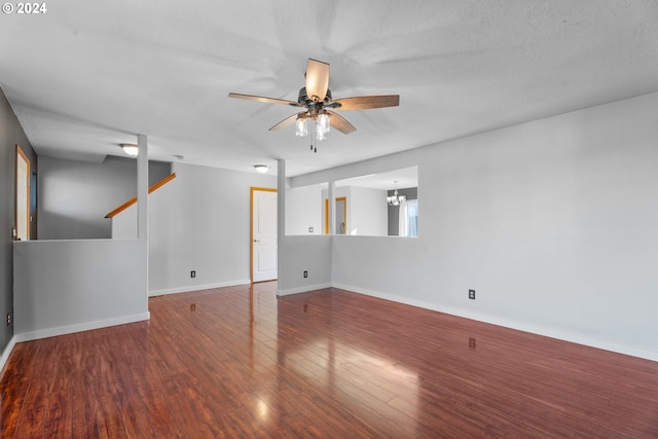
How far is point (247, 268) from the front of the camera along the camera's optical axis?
21.8 feet

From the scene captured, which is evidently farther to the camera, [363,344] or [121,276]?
[121,276]

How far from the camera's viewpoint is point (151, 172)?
6.01 metres

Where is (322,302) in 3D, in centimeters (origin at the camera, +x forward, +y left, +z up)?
(497, 11, -133)

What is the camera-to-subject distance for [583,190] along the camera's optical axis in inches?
127

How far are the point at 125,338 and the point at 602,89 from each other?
5309 mm

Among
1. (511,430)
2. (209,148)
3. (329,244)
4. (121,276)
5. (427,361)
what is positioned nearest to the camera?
(511,430)

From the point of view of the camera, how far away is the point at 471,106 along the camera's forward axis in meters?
3.13

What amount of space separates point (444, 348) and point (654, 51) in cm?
284

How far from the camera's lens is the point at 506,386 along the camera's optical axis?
2.38m

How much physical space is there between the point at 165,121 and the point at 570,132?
4464 mm

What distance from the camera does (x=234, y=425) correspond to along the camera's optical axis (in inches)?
75.6

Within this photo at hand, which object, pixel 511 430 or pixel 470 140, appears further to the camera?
pixel 470 140

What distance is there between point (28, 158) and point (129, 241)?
1841mm

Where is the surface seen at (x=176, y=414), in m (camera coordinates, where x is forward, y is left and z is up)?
(2.03, 0.99, -1.27)

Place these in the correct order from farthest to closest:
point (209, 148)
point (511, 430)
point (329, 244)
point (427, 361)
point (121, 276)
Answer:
point (329, 244)
point (209, 148)
point (121, 276)
point (427, 361)
point (511, 430)

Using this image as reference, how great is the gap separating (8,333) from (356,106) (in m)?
3.98

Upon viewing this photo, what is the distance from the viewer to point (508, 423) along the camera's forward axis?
194 cm

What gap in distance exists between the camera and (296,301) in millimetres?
5035

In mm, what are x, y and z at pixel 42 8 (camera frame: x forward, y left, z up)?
(1698, 1559, 1147)

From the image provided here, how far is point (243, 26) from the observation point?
186 cm

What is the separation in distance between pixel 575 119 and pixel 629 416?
2.73 m

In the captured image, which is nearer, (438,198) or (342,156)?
(438,198)
